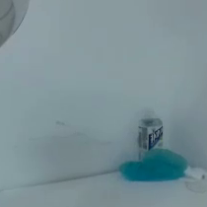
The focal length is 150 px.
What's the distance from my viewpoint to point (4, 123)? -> 358 mm
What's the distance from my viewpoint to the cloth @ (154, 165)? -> 435 mm
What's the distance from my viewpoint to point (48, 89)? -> 423 mm
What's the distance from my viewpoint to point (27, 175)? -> 364 mm
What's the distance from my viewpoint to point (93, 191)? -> 344 mm
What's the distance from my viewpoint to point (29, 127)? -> 387 mm
